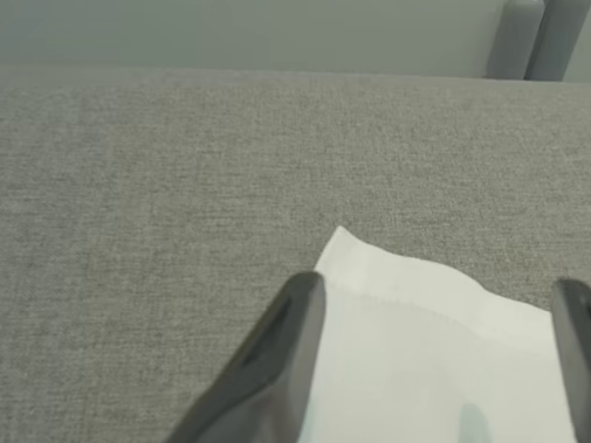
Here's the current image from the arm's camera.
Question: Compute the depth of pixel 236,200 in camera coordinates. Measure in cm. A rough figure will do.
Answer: 19

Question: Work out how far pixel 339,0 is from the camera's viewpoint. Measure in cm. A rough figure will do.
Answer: 50

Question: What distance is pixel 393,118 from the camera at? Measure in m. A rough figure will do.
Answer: 0.22

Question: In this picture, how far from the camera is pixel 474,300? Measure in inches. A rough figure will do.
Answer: 6

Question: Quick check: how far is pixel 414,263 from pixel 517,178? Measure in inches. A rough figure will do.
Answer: 2

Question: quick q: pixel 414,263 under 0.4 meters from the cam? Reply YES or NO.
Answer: YES

